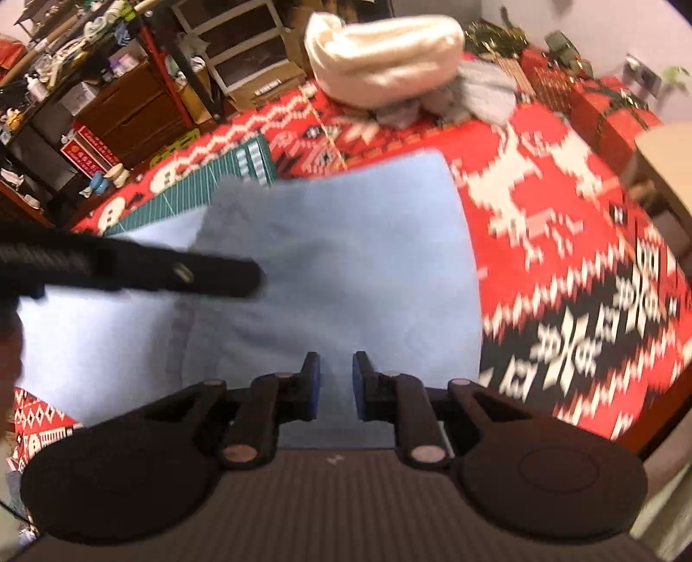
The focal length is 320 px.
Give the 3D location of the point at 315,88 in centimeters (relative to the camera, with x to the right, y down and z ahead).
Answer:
(-3.4, -29.0, 40.5)

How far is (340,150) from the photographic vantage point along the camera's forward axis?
33.2cm

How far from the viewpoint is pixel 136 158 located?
57.55 inches

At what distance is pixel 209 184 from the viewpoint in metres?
0.368

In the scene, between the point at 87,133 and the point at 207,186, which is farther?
the point at 87,133

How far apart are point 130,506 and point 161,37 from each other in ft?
5.281

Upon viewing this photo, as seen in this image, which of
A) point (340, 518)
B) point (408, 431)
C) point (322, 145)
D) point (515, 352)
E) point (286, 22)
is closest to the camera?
point (340, 518)

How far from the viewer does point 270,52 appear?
1.400 meters

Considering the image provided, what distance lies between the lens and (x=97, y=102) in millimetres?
1084

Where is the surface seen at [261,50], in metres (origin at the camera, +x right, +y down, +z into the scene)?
(-0.424, -1.296, 1.371)

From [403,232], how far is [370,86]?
0.562 ft

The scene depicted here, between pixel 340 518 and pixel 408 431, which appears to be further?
pixel 408 431

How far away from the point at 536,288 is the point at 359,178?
0.555 feet

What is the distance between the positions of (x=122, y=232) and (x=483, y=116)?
499 mm

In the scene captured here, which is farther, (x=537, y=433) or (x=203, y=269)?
(x=203, y=269)

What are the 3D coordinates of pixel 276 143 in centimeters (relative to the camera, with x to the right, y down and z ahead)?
(-7.9, -17.9, 36.8)

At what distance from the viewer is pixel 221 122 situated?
134.0 cm

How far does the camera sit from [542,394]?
0.189 metres

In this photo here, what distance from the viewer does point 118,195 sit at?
446 mm

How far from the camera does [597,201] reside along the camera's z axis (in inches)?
9.07

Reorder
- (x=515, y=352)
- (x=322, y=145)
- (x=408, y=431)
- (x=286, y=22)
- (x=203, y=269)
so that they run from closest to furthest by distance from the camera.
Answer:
1. (x=408, y=431)
2. (x=203, y=269)
3. (x=515, y=352)
4. (x=322, y=145)
5. (x=286, y=22)

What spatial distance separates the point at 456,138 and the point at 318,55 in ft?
0.552

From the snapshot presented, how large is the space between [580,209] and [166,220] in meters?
0.449
